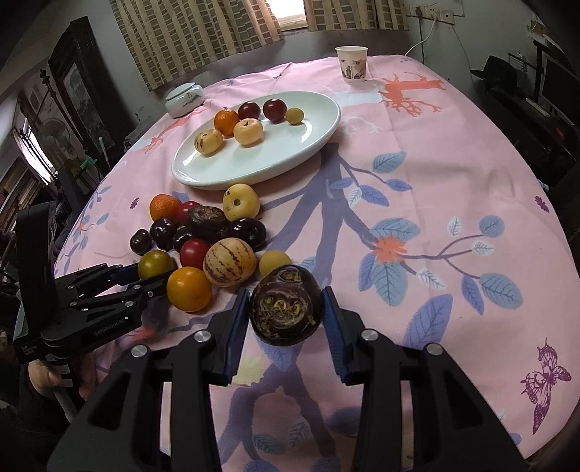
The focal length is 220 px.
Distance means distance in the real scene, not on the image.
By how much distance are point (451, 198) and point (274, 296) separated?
18.8cm

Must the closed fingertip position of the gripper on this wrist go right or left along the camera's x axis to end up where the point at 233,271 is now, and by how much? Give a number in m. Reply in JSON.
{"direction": "left", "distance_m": 0.041}

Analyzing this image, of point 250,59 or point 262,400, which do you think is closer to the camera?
point 262,400

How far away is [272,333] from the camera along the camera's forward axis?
10.3 cm

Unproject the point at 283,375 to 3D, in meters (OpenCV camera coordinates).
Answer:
(-0.003, 0.093, 0.129)

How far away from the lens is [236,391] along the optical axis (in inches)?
4.30

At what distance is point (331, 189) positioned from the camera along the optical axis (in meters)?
0.22

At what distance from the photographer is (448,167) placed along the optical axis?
7.31 inches

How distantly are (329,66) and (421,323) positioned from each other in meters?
0.67

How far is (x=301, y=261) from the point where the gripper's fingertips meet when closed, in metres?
0.06

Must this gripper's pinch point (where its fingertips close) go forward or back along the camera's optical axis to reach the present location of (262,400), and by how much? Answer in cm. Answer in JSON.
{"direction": "back", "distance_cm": 2.5}

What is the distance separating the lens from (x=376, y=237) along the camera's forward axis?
17.4cm

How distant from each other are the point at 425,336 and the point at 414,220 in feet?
0.33

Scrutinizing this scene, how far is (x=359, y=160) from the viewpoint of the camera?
9.11 inches

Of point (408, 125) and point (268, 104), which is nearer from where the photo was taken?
point (408, 125)

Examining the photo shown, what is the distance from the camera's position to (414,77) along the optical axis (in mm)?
338

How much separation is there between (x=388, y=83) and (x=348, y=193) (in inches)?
13.09

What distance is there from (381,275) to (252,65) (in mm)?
1312

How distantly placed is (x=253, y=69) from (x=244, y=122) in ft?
3.46

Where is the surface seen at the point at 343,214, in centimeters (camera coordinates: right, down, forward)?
(5.1, -2.1, 19.9)

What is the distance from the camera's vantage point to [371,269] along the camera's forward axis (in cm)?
15.9

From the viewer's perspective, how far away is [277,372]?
13.2 centimetres

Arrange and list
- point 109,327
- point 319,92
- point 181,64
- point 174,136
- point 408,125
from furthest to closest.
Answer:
1. point 181,64
2. point 174,136
3. point 319,92
4. point 408,125
5. point 109,327

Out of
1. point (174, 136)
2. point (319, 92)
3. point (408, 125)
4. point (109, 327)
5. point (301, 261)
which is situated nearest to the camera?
point (109, 327)

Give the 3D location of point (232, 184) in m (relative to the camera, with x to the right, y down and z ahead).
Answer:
(-0.056, -0.054, 0.222)

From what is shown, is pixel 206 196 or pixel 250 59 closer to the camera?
pixel 206 196

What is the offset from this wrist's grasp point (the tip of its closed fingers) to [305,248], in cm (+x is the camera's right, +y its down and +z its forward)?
(1.5, -2.7, 5.9)
